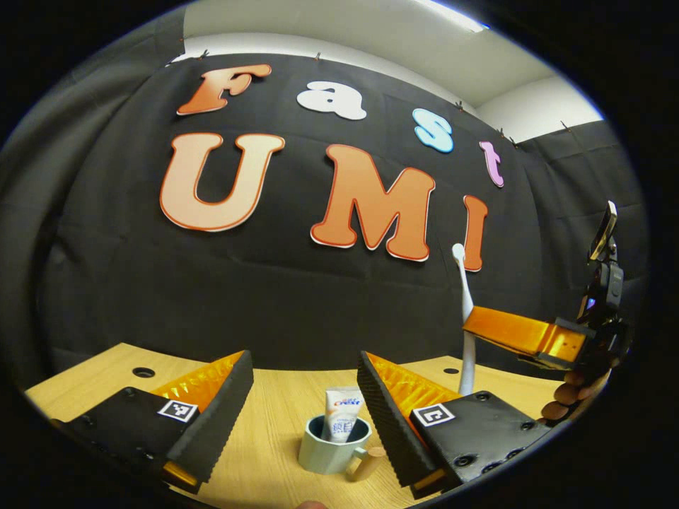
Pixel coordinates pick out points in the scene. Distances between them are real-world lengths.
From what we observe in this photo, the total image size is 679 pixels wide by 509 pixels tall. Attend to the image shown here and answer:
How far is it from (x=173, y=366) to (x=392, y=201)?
0.783 meters

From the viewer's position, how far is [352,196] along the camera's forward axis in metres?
0.589

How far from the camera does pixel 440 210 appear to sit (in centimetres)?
72.0

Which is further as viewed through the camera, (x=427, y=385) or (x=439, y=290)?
(x=439, y=290)

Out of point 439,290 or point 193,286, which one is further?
point 439,290

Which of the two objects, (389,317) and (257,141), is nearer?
(257,141)

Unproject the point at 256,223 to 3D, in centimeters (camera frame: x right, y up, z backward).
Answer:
(-19.5, 8.6, -50.5)

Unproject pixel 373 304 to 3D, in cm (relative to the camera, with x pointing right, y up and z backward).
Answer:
(10.2, -16.3, -63.7)

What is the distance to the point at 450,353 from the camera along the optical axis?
0.827m

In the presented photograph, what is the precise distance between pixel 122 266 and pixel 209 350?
348 mm

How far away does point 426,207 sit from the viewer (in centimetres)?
69.0

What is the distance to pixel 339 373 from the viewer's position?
0.575 meters

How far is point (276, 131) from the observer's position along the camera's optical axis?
1.727 feet

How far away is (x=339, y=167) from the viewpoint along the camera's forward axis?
571 mm

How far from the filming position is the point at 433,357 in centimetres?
78.4

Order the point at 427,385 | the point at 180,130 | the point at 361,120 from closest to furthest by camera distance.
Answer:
the point at 427,385 < the point at 180,130 < the point at 361,120

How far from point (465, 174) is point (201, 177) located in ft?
3.071

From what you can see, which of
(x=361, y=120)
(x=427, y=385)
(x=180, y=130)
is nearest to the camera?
(x=427, y=385)

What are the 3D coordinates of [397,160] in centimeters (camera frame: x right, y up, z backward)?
(19.8, 34.5, -66.8)

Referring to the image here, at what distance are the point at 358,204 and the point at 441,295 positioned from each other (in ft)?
1.541

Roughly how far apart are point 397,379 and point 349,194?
1.795 feet

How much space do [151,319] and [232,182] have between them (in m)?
0.461

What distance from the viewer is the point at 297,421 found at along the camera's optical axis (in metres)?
0.300
